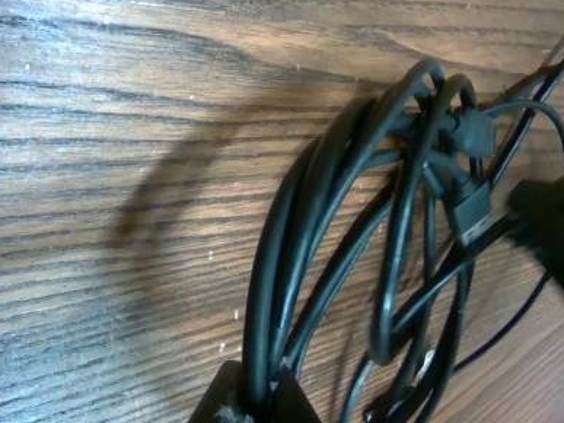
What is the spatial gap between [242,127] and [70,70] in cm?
4.6

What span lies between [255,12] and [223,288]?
76 millimetres

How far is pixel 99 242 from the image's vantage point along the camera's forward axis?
11.2 centimetres

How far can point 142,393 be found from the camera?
12.9 cm

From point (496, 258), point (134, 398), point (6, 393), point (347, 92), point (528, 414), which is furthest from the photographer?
point (528, 414)

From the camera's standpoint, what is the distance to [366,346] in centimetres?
18.9

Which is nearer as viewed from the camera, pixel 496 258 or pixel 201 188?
pixel 201 188

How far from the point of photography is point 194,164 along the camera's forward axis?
0.402 ft

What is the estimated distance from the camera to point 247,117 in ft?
0.42

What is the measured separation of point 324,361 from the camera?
6.88 inches

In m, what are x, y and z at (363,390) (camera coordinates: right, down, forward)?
(0.034, 0.074, 0.195)

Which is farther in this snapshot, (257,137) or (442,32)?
(442,32)

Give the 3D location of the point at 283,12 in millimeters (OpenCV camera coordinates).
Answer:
(0, -54, 128)

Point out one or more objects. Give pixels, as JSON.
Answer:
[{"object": "cables", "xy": [381, 219]}]

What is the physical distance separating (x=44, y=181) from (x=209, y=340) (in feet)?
0.22

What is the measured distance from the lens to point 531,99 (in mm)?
211

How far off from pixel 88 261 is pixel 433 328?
0.16 meters

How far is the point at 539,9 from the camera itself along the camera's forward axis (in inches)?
8.18
